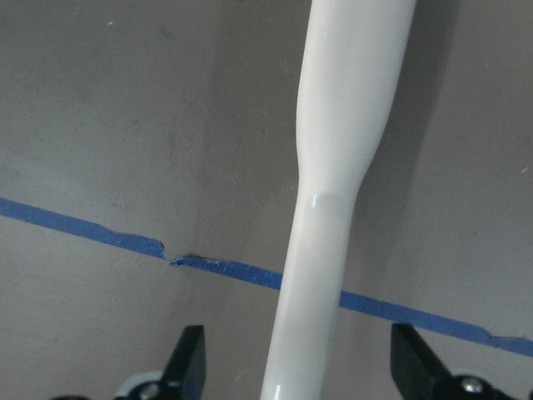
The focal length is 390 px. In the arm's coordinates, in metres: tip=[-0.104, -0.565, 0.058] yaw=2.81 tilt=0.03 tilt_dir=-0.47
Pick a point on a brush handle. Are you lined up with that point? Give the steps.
Brush handle: at (356, 41)
Going straight down, the gripper lands at: (296, 340)
Offset right in the image ≈ 0.025 m
Offset up in the image ≈ 0.118 m
Image right, in the arm's axes = (cos(yaw), sin(yaw)) = (cos(2.81), sin(2.81)) = (-0.946, 0.326)
Image up, in the arm's axes = (-sin(yaw), cos(yaw)) = (-0.326, -0.946)
Move = offset right × image right + offset up × image up = 0.025 × (-0.946, 0.326) + 0.118 × (-0.326, -0.946) = (-0.062, -0.103) m
Target = tip + move = (-0.104, -0.565) + (-0.062, -0.103) = (-0.166, -0.668) m
Distance to move = √((-0.062)² + (-0.103)²) = 0.120 m
Lined up (within 0.02 m)? 0.120 ≥ 0.02, so no
